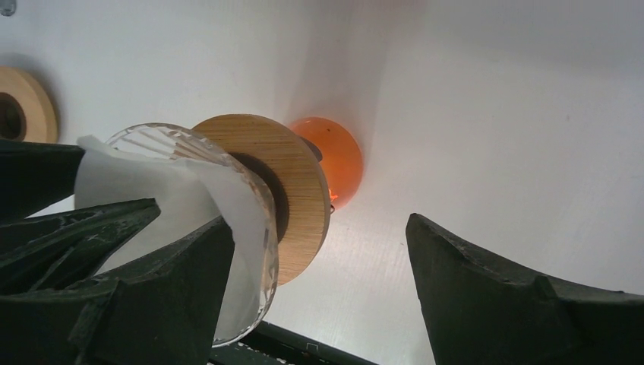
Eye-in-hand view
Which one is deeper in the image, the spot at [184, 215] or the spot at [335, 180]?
That would be the spot at [335, 180].
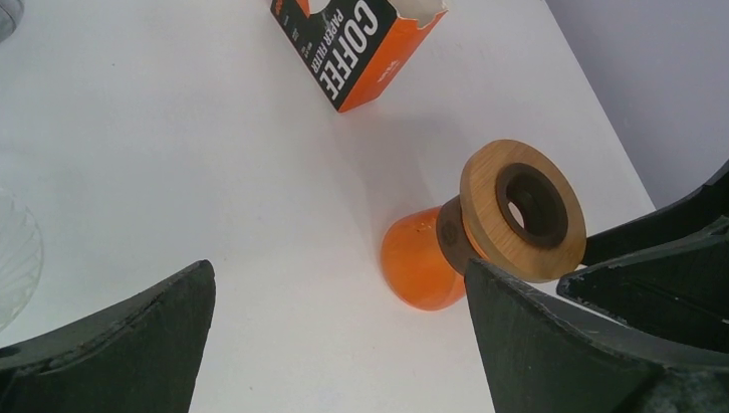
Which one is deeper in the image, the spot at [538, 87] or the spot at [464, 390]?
That would be the spot at [538, 87].
